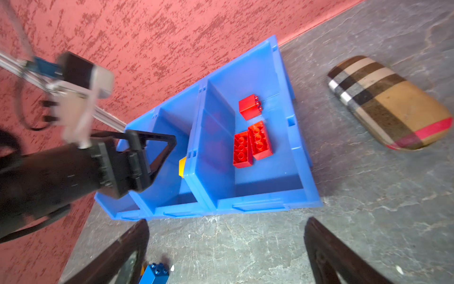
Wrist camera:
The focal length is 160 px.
**Question:** With a horizontal ruler's zero at the left edge of the photo, which has the smaller reading, the red lego near [249, 104] or the small blue lego near [156, 273]?
**Answer:** the small blue lego

**Question:** Suppose the small blue lego near [156, 273] gets bumped rightward in the photo. Does that move it toward the centre?
**Answer:** yes

**Question:** Could a small rightward step, from the camera's view, help line the gripper up with the red lego near [249, 104]?
**Answer:** yes

